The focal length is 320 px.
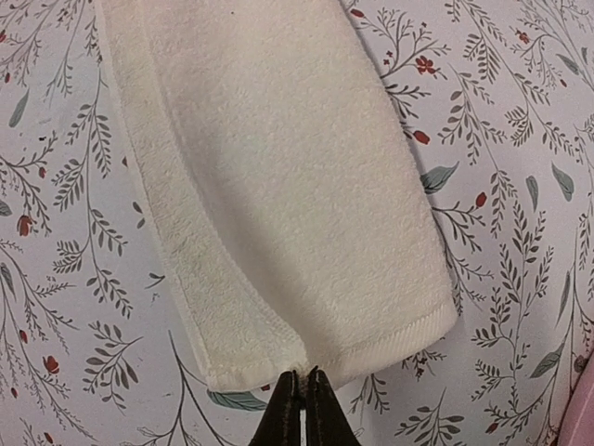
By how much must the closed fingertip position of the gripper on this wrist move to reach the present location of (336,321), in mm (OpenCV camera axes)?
(15, -8, 41)

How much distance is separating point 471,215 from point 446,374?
3.62 inches

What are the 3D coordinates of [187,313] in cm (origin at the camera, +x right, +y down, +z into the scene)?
(-5.3, 4.4, 14.0)

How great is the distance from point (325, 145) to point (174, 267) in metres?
0.090

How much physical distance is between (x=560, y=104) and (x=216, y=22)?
248mm

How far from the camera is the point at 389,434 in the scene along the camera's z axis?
0.148 meters

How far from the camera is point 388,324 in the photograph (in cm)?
13.8

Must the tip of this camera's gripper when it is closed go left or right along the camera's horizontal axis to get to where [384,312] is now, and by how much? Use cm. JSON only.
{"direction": "right", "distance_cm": 3.8}

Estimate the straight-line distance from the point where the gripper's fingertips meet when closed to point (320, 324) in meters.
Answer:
0.041

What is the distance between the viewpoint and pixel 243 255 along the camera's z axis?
0.446ft

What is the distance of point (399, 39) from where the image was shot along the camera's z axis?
0.161 m

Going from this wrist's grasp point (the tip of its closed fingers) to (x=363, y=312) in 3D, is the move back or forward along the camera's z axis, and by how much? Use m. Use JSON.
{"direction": "forward", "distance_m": 0.043}

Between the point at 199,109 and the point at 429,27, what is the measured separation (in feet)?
0.493

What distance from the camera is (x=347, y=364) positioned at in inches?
5.21

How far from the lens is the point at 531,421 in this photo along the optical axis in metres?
0.158

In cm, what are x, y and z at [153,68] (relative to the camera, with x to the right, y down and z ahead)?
(-7.5, -7.9, 14.0)

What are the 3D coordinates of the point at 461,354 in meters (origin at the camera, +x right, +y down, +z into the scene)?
(0.094, 0.077, 0.154)

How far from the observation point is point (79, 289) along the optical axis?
5.33 inches

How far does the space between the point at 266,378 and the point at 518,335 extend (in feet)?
0.515

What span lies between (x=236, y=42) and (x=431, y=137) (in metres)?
0.115

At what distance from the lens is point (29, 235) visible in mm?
133

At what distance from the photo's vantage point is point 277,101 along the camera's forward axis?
143 millimetres
